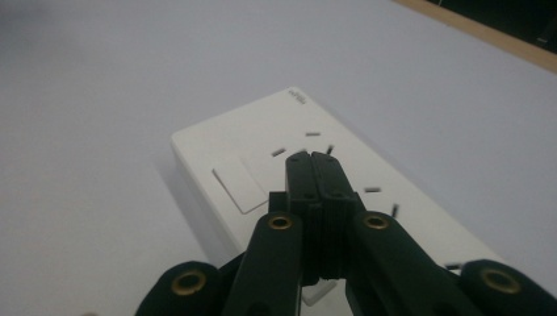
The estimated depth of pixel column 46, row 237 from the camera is 137 mm.
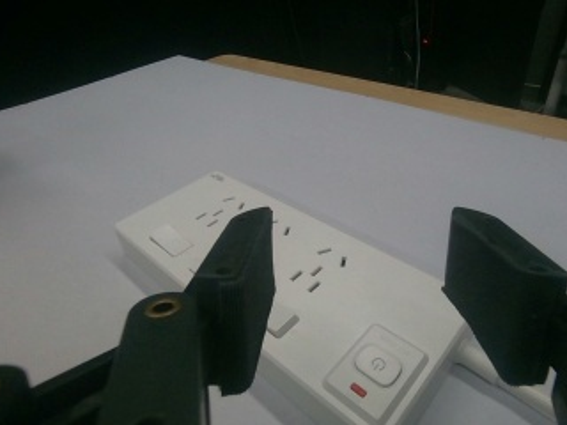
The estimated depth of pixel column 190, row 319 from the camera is 64 mm.
